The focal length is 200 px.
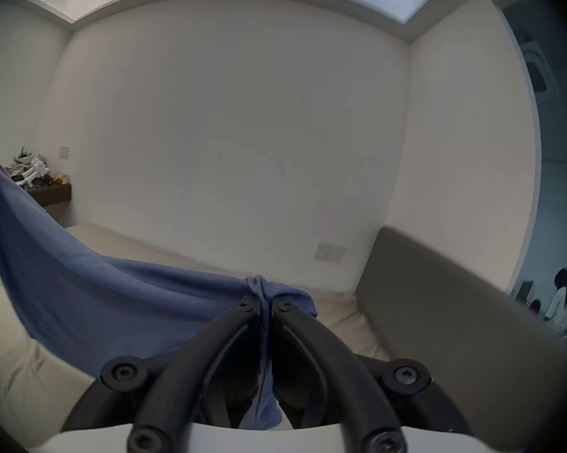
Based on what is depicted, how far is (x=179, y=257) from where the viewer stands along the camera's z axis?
1068 mm

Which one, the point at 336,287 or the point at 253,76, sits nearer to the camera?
the point at 253,76

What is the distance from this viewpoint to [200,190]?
100.8 centimetres

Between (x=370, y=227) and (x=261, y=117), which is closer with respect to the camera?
(x=261, y=117)

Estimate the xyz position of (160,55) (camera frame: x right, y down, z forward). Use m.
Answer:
(-0.763, -1.074, 0.746)

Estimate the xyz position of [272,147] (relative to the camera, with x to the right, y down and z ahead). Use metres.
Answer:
(-0.053, -0.410, 0.970)

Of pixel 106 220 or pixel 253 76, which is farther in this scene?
pixel 106 220

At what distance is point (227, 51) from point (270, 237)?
112.8 cm

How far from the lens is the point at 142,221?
1.034 meters

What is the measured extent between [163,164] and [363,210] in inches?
46.81

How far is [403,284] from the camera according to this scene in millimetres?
772

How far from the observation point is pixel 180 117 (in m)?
0.886

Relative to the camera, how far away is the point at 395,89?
89.8 centimetres

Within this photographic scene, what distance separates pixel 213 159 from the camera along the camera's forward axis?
0.967 metres

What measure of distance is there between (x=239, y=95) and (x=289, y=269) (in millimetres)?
1029

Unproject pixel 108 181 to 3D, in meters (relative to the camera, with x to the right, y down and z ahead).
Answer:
(-1.166, -0.284, 0.945)

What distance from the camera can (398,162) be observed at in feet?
3.342

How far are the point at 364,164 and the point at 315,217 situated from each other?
0.416 meters

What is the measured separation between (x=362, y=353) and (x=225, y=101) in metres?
1.402

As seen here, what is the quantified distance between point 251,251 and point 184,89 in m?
1.033

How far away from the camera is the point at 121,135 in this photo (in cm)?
87.3
